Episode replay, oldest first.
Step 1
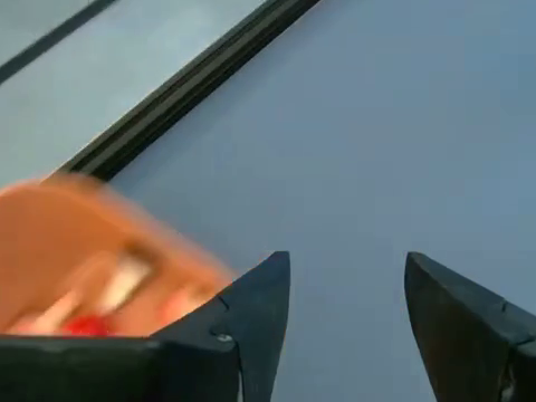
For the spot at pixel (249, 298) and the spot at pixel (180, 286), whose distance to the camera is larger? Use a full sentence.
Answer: Measured from the camera, the farther of the spot at pixel (249, 298) and the spot at pixel (180, 286) is the spot at pixel (180, 286).
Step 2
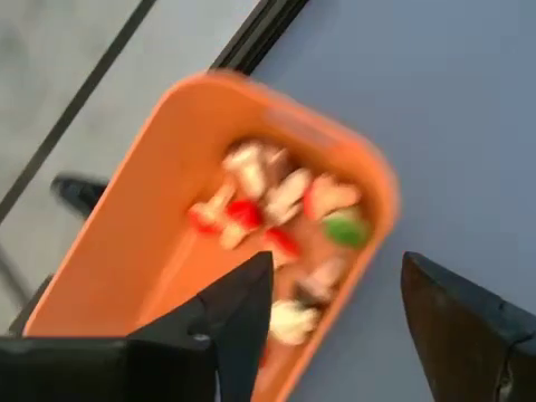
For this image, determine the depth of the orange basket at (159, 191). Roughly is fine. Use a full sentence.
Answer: Measured from the camera, the orange basket at (159, 191) is 240 millimeters away.
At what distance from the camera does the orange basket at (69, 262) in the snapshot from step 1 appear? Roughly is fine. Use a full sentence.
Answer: The range from the camera to the orange basket at (69, 262) in the snapshot from step 1 is 238 millimeters.
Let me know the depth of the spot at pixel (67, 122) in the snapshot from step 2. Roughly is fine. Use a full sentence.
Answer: Relative to the camera, the spot at pixel (67, 122) in the snapshot from step 2 sits at a depth of 1506 millimeters.
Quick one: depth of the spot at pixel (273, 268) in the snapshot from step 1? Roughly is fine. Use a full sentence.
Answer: From the lens, the spot at pixel (273, 268) in the snapshot from step 1 is about 91 millimeters away.
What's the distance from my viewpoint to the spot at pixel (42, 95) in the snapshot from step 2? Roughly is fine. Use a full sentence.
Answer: The range from the camera to the spot at pixel (42, 95) in the snapshot from step 2 is 1583 millimeters.
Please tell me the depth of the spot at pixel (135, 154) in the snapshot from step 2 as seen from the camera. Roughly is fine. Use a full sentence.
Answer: The spot at pixel (135, 154) in the snapshot from step 2 lies at roughly 213 millimeters from the camera.
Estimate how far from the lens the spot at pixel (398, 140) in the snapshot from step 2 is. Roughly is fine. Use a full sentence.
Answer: The depth of the spot at pixel (398, 140) in the snapshot from step 2 is 238 millimeters.
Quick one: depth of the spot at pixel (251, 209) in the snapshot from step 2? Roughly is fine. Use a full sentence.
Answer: The spot at pixel (251, 209) in the snapshot from step 2 sits 253 millimeters from the camera.
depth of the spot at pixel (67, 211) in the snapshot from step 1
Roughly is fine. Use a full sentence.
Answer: The depth of the spot at pixel (67, 211) in the snapshot from step 1 is 213 millimeters.
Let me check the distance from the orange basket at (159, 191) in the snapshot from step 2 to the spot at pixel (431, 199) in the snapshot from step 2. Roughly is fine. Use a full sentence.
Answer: The direct distance between the orange basket at (159, 191) in the snapshot from step 2 and the spot at pixel (431, 199) in the snapshot from step 2 works out to 176 millimeters.
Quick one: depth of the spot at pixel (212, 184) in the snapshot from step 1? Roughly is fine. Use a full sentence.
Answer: The distance between the camera and the spot at pixel (212, 184) in the snapshot from step 1 comes out to 263 millimeters.
